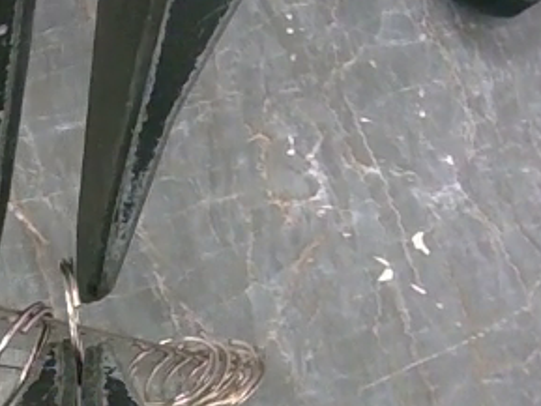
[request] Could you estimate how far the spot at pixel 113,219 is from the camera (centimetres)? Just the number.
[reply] 14.8
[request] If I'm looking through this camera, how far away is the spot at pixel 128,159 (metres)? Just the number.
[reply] 0.144
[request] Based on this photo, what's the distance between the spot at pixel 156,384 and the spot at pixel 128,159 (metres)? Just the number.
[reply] 0.205
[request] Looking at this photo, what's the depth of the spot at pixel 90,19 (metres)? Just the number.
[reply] 0.363
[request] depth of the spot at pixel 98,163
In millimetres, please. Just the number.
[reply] 159
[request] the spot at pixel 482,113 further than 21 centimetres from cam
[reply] Yes
